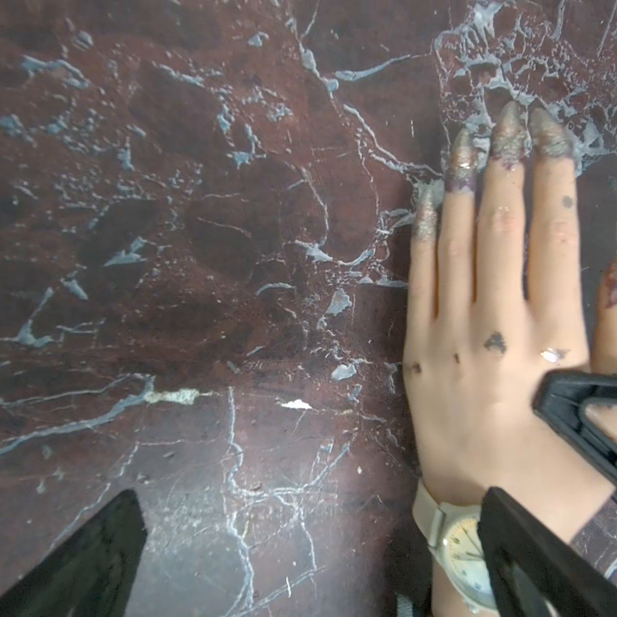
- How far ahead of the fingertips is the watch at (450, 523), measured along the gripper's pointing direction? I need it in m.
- 0.029m
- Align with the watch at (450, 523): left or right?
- Right
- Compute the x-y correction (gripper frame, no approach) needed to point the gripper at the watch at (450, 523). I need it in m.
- 0.060m to the right and 0.054m down
